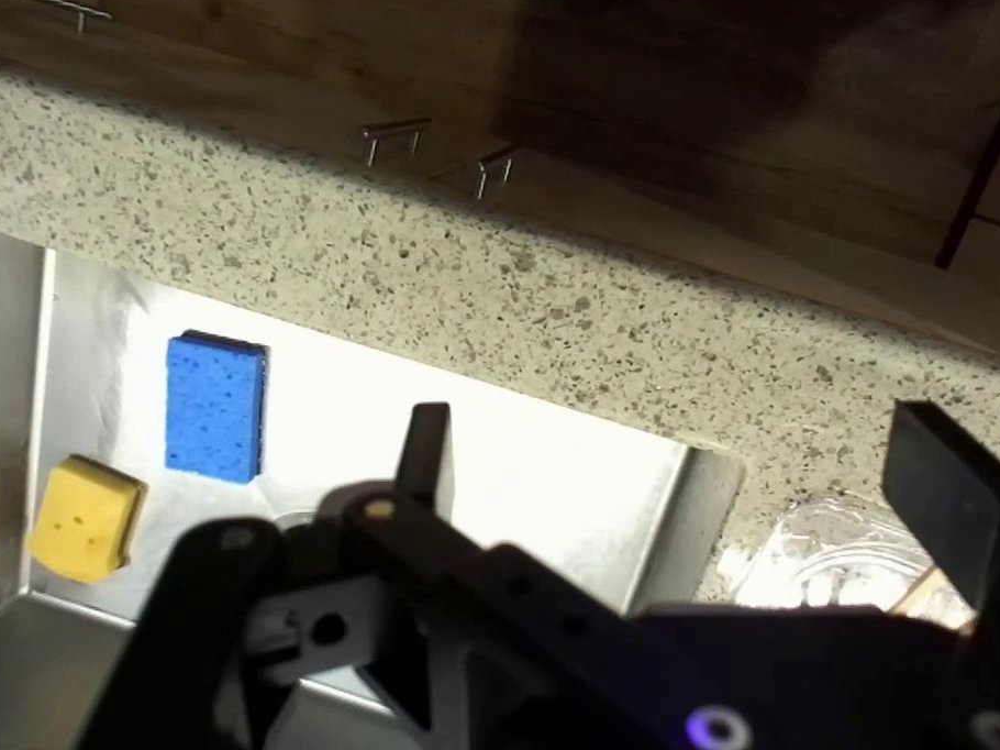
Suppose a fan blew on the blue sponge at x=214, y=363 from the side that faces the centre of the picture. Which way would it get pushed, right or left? left
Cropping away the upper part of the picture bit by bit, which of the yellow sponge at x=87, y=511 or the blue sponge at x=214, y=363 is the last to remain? the yellow sponge
